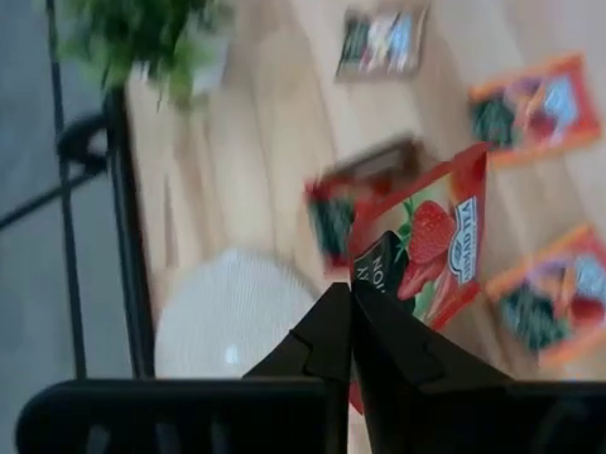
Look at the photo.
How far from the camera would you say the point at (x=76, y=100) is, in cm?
About 215 centimeters

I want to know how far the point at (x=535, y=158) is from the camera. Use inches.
About 11 inches

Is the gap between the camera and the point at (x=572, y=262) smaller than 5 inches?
No

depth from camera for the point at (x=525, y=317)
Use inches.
About 10 inches

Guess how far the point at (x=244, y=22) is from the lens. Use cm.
About 44 centimeters

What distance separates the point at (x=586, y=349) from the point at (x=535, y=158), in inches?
About 5 inches

